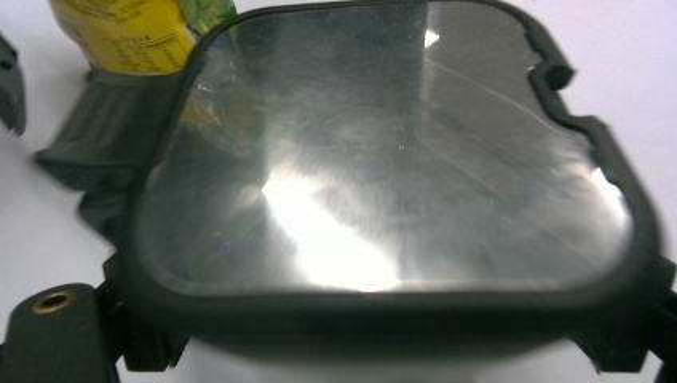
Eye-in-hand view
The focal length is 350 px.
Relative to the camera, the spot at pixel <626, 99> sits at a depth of 171 millimeters.
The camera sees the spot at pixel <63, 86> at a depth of 218 millimeters.
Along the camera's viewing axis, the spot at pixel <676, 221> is 133 millimeters out.
